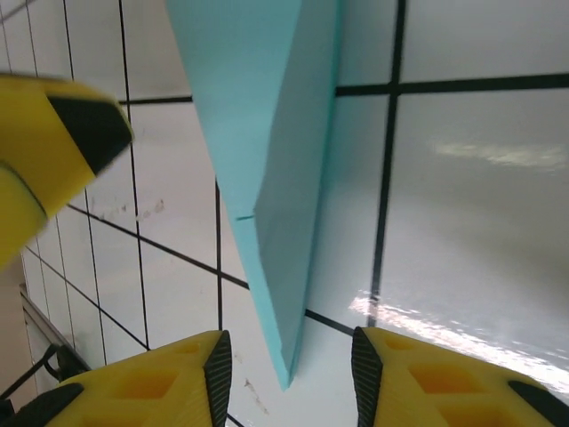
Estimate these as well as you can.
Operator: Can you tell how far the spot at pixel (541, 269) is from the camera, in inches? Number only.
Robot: 4.1
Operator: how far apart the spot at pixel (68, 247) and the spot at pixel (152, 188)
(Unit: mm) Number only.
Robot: 219
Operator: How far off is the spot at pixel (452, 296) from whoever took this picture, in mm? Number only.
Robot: 122
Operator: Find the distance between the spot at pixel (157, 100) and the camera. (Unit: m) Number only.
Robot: 0.223
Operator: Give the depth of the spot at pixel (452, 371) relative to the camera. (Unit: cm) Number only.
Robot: 6.8
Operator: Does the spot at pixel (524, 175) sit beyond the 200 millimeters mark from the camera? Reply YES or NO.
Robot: NO
